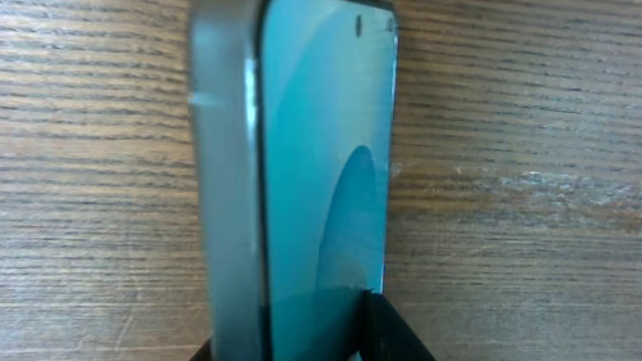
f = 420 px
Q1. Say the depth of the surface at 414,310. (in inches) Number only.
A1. 5.1

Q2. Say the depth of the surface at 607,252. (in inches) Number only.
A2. 5.2

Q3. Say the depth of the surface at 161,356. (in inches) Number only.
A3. 4.8

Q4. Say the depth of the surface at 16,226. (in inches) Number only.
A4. 4.1

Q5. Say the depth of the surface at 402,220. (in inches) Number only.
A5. 4.6

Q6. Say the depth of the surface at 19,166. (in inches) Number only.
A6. 3.9

